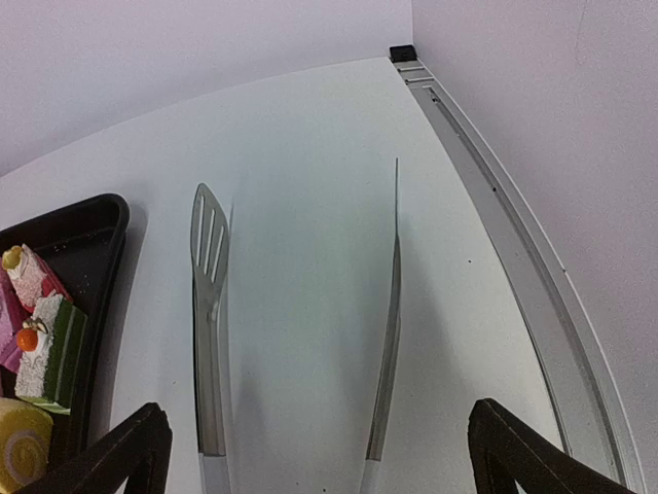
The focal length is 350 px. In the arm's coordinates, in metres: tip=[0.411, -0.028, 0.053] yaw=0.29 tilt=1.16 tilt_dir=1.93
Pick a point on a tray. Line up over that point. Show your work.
Tray: at (78, 237)
Spot straight below the gripper: (339, 449)
Error right in the image ≈ -0.216 m
Error up in the image ≈ 0.152 m
Image right, in the arm's axes = (cos(yaw), sin(yaw)) = (cos(0.29), sin(0.29)) = (0.958, 0.286)
Image up, in the arm's axes = (-sin(yaw), cos(yaw)) = (-0.286, 0.958)
Move = error right * image right + error up * image up = -0.216 * (0.958, 0.286) + 0.152 * (-0.286, 0.958) = (-0.250, 0.084) m
Goal = tip + move = (0.411, -0.028) + (-0.250, 0.084) = (0.161, 0.056) m
Distance to move = sqrt((-0.250)^2 + 0.084^2) = 0.264 m
Lined up before moving (within 0.02 m)? 0.264 >= 0.02, so no
